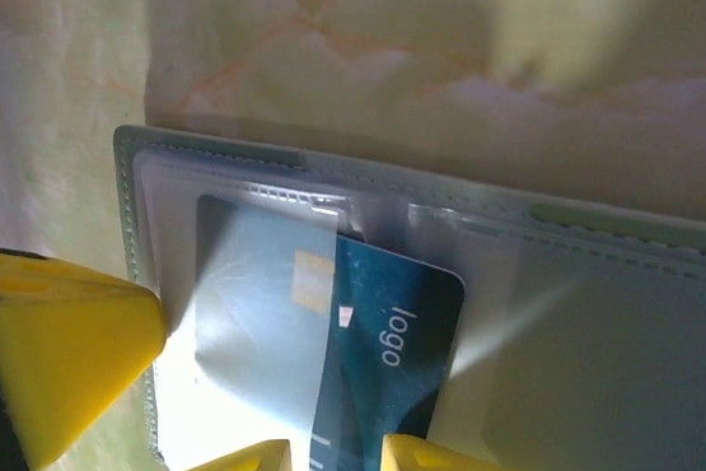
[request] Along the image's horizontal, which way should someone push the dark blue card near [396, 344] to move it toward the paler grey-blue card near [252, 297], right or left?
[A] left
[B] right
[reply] A
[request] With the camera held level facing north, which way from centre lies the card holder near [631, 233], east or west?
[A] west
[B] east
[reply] B
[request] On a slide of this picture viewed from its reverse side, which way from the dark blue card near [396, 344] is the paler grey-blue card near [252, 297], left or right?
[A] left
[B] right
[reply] B
